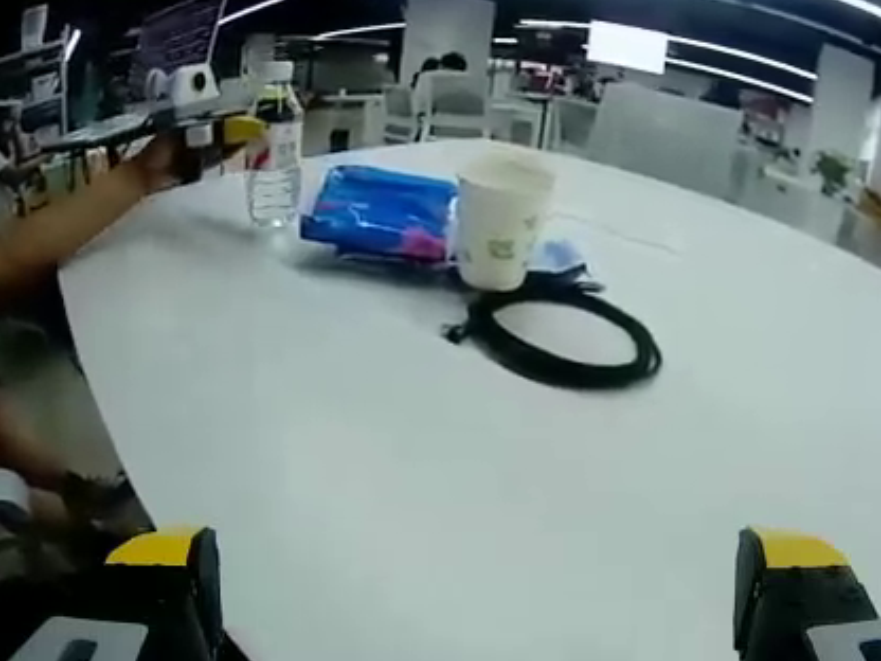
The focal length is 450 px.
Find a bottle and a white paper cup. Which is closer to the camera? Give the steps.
Bottle: pixel (274, 164), depth ≈ 41.5 cm
White paper cup: pixel (496, 259), depth ≈ 31.7 cm
Depths: 31.7 < 41.5
Answer: white paper cup
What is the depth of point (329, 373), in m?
0.26
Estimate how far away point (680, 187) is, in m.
1.10
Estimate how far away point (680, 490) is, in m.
0.21
